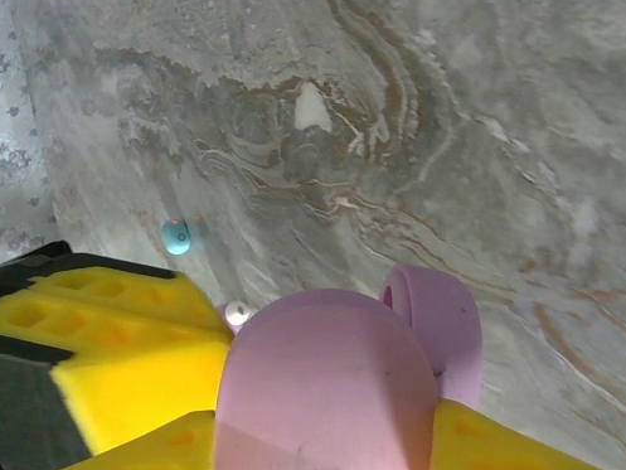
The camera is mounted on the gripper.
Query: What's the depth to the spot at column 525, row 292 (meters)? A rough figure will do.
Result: It's about 0.13 meters away.
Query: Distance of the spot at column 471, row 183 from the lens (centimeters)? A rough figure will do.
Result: It's roughly 14 centimeters from the lens.
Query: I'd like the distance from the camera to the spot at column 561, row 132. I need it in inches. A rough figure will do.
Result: The depth is 5 inches.
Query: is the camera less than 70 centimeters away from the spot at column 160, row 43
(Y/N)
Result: Y.
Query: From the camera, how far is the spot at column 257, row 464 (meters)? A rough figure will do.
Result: The camera is 0.08 meters from the spot at column 257, row 464.
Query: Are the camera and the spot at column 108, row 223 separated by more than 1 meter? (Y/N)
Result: N.
